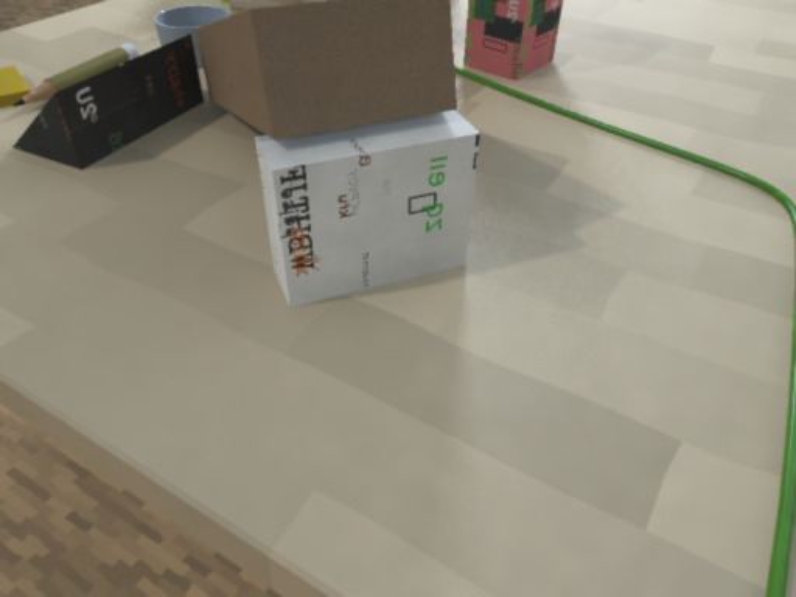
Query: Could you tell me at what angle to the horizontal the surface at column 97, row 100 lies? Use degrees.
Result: 90
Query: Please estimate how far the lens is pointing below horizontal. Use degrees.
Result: 41
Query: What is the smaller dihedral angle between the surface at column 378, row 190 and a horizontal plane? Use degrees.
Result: 90
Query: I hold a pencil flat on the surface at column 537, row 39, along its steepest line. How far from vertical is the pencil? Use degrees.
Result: 0
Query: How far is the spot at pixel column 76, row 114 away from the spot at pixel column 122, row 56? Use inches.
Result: 6
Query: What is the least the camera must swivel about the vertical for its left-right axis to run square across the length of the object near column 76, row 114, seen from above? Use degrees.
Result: 26
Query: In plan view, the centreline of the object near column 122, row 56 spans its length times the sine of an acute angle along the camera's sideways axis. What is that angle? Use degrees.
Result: 23
